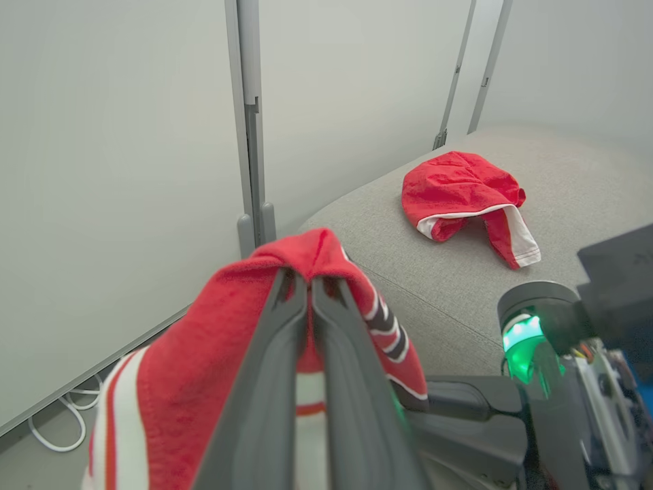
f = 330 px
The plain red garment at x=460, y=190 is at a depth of 502 millimetres.
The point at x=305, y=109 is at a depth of 812 millimetres.
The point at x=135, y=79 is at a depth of 488 millimetres.
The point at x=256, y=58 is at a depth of 641 millimetres.
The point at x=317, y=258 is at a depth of 92 millimetres.
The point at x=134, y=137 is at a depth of 521 millimetres.
